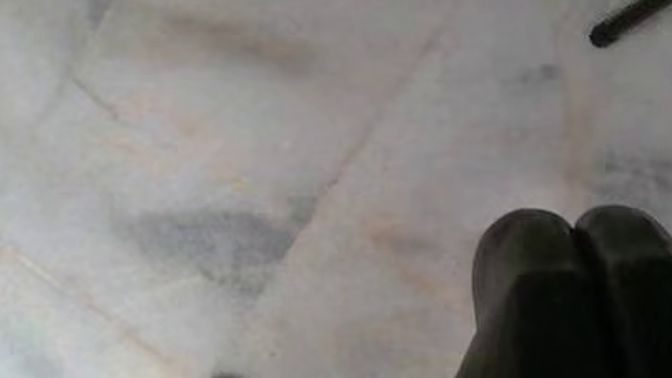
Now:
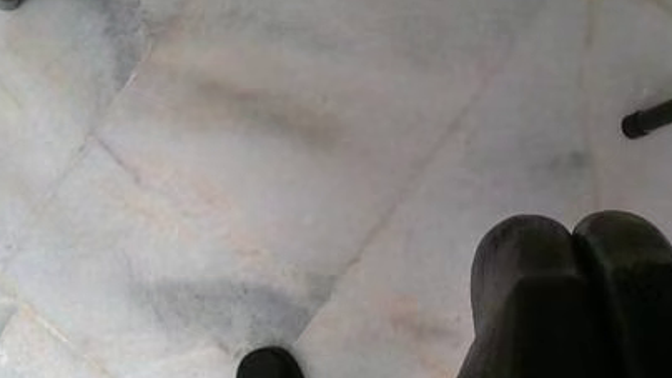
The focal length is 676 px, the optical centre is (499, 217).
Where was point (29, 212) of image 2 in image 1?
[8, 154]
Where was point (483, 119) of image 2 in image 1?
[454, 37]
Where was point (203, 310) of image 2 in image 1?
[187, 239]
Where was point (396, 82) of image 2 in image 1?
[368, 6]
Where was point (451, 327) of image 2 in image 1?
[431, 239]
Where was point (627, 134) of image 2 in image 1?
[596, 43]
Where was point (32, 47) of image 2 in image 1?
out of view
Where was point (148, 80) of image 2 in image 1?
[122, 18]
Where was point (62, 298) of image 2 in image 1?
[46, 237]
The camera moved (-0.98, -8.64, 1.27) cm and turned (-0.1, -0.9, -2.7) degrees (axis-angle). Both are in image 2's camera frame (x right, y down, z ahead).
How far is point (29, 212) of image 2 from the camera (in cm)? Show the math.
In image 1: (8, 154)
Lens distortion: small
Corrected for the turn = (8, 154) rotated by (0.1, 0.9, 2.7) degrees = (27, 131)
Shift in y = 131 − 212 = -81 px
Pixels from centre = 131 − 217 = -86 px
Depth = (focal length × move down − pixels from centre × move ahead) ÷ shift = (676 × (-8.64) − (-86) × 1.27) ÷ (-81) = (-5840.64 − (-109.22)) ÷ (-81) = -5731.42 ÷ (-81) = 70.8 cm
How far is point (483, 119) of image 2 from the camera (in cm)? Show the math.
In image 1: (454, 37)
Lens distortion: small
Corrected for the turn = (454, 37) rotated by (0.1, 0.9, 2.7) degrees = (473, 34)
Shift in y = 34 − 119 = -85 px
Pixels from centre = 34 − 217 = -183 px
Depth = (focal length × move down − pixels from centre × move ahead) ÷ shift = (676 × (-8.64) − (-183) × 1.27) ÷ (-85) = (-5840.64 − (-232.41)) ÷ (-85) = -5608.23 ÷ (-85) = 66.0 cm
